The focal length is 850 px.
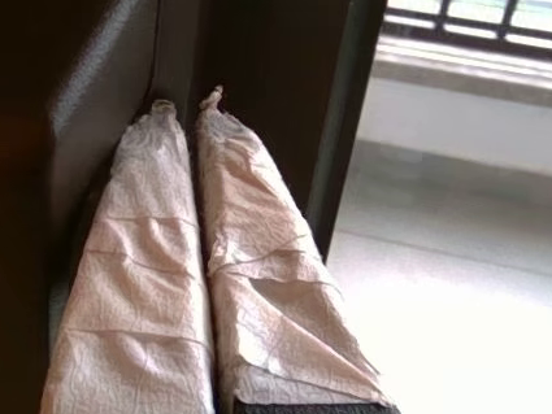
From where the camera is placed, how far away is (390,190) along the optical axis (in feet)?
6.619

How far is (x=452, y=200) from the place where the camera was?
2.017 meters

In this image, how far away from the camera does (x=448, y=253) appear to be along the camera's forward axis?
1881mm

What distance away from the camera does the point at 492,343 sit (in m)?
1.689

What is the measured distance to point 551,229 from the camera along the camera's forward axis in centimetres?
197.7

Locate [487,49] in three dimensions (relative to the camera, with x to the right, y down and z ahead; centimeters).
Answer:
(46.8, -36.2, 205.8)

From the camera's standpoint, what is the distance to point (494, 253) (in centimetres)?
190.0

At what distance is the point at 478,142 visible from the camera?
6.606 feet

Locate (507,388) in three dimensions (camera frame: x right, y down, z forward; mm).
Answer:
(393, 319, 1604)

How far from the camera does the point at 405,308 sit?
68.32 inches

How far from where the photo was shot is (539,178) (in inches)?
80.19
